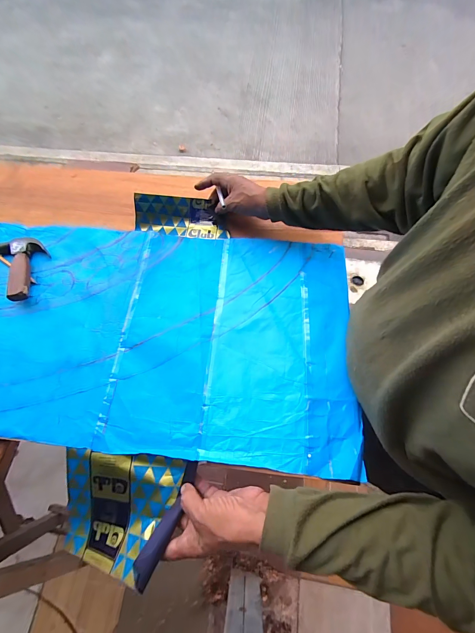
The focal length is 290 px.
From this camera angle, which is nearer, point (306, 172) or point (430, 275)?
point (430, 275)

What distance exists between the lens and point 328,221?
1.637 ft

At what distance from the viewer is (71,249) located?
1.886 ft

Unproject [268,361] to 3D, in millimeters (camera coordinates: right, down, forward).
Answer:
(51, 72, 484)

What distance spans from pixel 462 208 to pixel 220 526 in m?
0.406

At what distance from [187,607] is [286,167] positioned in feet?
8.070

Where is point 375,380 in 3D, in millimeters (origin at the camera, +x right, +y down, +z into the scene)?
(166, 77, 356)

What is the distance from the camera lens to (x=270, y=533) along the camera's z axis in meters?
0.326

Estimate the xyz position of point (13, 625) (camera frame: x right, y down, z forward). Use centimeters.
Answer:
(-76.7, 105.2, 103.4)

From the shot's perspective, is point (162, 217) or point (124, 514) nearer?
point (124, 514)

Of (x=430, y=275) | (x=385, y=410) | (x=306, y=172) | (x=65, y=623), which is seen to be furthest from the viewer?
(x=306, y=172)

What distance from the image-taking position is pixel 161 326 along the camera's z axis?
1.650ft

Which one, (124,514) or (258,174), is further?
(258,174)

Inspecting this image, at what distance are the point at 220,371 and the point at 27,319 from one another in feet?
1.190

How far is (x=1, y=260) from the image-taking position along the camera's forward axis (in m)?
0.569

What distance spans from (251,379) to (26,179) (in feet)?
2.279

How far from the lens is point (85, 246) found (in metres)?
0.573

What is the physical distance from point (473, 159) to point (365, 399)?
28.8 centimetres

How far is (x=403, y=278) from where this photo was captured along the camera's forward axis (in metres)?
0.312

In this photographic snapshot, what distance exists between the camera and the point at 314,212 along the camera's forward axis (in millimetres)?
488

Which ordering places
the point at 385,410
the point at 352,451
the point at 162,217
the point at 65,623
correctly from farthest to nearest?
1. the point at 65,623
2. the point at 162,217
3. the point at 352,451
4. the point at 385,410

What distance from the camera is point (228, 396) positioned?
46.0 cm

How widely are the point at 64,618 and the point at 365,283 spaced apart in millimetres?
1922
